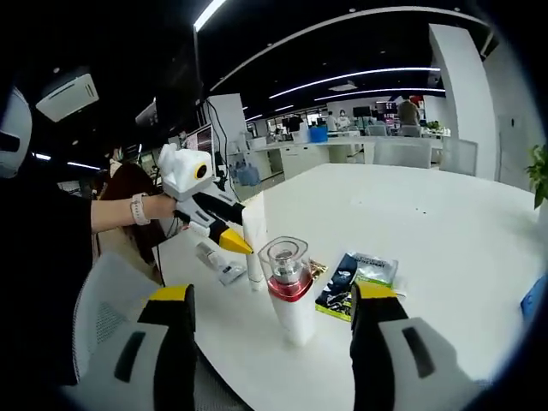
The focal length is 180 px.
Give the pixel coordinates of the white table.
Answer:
[445,231]

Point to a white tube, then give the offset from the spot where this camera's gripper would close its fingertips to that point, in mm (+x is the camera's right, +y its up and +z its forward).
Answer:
(254, 241), offset (-36, 4, 117)

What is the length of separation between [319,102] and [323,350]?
20.123 ft

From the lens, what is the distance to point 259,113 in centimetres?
542.9

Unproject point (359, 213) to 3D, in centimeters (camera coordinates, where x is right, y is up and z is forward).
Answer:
(25.7, -2.6, 49.3)

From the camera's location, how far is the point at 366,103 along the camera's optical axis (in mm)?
4337

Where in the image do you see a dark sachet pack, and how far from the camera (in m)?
(342, 279), 0.290 m

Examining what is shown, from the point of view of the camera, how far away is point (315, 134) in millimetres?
2797

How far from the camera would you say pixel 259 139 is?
3.791m

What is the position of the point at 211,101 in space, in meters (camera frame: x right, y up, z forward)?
(-1.605, 2.739, 4.035)

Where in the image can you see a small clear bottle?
[221, 263]

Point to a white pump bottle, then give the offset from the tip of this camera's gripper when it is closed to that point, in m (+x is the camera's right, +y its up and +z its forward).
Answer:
[288,287], offset (0.003, -0.019, 0.022)

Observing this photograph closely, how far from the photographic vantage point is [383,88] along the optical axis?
378.4 cm

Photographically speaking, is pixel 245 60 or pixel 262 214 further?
pixel 245 60

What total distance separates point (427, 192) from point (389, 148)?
627 mm

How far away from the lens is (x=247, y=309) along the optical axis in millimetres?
275

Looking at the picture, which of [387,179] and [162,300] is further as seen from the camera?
[387,179]

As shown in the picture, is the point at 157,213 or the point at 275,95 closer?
the point at 157,213

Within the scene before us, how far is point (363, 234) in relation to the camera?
1.310 ft

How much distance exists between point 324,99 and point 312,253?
5.947 m

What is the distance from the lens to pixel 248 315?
0.860ft

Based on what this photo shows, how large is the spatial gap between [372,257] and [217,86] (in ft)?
16.619
